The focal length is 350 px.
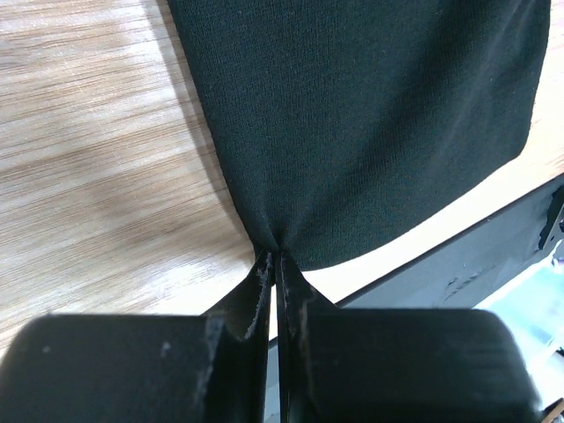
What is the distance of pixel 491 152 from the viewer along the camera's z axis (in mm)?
208

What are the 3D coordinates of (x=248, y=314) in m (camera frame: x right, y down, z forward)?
(-0.008, 0.023, 0.079)

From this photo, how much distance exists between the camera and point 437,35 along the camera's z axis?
0.470 feet

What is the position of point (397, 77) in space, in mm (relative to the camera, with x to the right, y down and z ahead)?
(48, -57, 145)

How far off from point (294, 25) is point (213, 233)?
0.255 ft

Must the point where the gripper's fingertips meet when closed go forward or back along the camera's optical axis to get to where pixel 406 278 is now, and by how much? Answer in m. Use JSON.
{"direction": "forward", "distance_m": 0.077}

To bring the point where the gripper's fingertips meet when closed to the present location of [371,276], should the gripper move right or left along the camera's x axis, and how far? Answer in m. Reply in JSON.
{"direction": "right", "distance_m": 0.056}

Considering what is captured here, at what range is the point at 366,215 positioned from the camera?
170mm

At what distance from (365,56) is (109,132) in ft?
0.309

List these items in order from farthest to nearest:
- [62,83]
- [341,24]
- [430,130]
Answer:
[430,130], [341,24], [62,83]

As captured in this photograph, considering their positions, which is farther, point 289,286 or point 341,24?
point 341,24

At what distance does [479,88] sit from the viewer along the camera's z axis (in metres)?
0.174

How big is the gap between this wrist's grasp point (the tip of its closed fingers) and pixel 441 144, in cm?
10.0

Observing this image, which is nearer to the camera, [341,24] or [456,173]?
[341,24]

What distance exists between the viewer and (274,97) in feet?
0.395

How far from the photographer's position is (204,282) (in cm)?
14.1

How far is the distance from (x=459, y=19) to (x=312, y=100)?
0.247 feet

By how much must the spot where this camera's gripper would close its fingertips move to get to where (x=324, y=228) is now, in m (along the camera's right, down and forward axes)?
(0.023, -0.011, 0.011)

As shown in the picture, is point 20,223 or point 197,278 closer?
point 20,223

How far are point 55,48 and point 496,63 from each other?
7.43 inches

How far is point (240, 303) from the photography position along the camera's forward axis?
0.086 m

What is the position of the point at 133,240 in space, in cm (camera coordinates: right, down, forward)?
(-5.0, 0.9, 11.6)

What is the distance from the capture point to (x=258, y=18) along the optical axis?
0.343ft

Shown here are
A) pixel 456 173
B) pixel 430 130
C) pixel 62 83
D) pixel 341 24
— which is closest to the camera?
pixel 62 83

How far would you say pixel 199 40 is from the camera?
9.6 cm

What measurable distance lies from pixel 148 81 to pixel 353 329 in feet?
0.292

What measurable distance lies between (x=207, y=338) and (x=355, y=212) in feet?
0.459
